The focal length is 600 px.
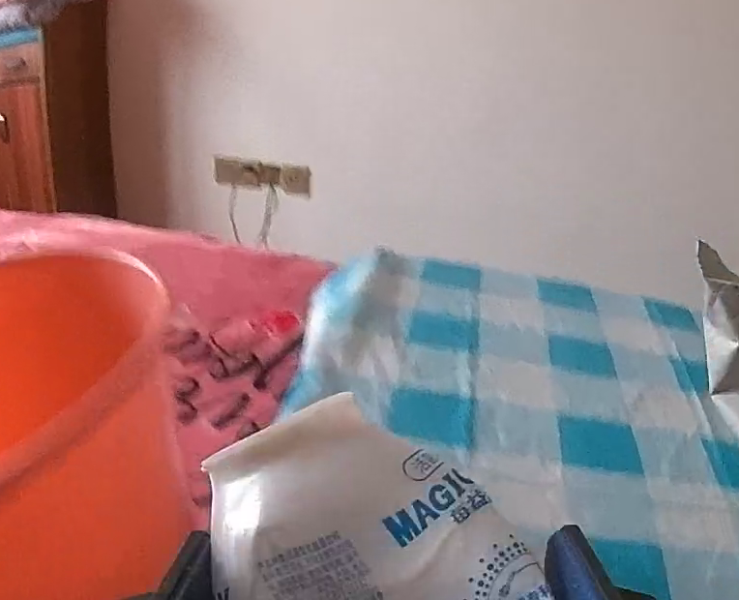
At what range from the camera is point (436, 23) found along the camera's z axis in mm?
1444

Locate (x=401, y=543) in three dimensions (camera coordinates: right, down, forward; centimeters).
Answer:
(0.6, 4.5, 10.3)

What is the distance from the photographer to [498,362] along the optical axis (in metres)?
0.430

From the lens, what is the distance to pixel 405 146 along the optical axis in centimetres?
161.7

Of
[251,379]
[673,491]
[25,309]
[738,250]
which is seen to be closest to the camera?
[25,309]

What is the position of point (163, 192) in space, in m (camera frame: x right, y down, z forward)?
(-0.710, -0.390, 1.963)

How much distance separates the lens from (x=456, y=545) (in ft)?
0.337

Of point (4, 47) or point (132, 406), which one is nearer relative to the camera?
point (132, 406)

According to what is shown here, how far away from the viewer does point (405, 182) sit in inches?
65.27

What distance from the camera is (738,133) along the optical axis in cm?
128.2

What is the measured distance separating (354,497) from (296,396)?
26.8 centimetres

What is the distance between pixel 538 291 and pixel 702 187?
113.0 centimetres

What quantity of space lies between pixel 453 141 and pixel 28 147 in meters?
1.372

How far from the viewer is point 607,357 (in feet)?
1.490

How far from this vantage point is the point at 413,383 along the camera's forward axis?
398 millimetres

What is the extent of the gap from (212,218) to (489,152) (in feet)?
3.070

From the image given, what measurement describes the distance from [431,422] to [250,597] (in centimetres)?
27.1

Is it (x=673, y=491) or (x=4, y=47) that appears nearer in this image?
(x=673, y=491)

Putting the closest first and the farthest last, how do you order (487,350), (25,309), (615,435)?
(25,309) < (615,435) < (487,350)

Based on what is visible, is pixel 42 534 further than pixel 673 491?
No

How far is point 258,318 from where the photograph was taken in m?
0.681

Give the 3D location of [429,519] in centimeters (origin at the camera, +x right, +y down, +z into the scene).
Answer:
(1.2, 4.1, 10.7)

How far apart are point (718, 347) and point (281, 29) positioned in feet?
5.445
